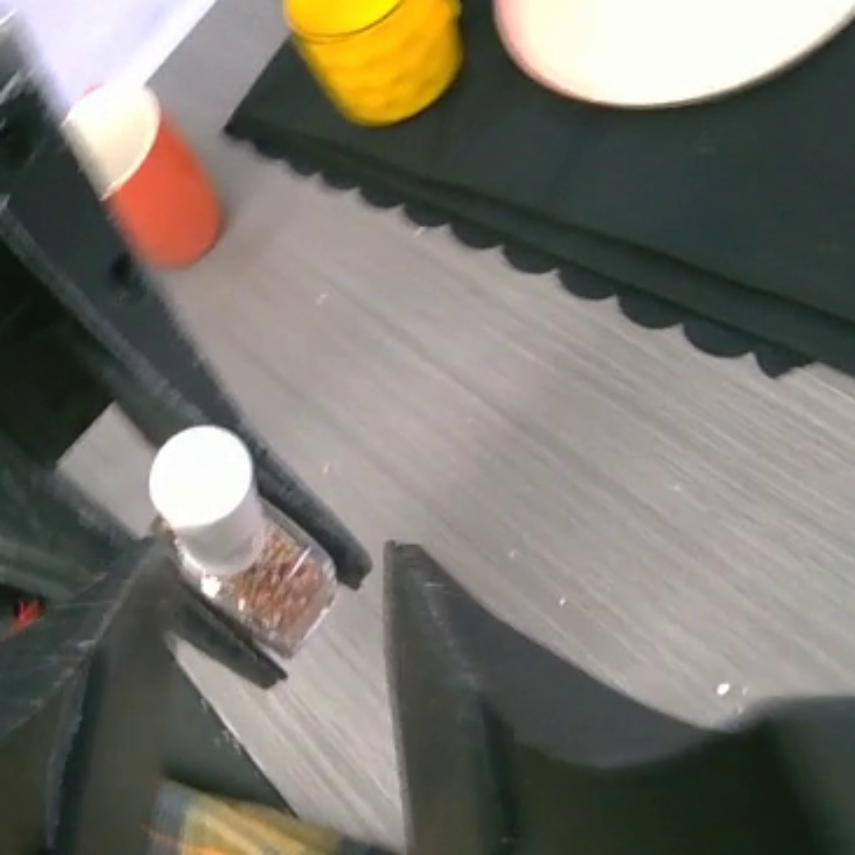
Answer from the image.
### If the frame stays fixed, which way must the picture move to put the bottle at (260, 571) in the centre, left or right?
right

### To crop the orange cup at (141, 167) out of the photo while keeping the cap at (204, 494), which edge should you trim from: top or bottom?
top

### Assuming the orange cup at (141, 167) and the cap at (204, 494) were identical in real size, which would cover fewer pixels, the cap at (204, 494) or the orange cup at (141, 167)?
the orange cup

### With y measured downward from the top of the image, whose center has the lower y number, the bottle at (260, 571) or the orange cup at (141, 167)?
the orange cup

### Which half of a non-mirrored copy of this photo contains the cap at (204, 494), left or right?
left

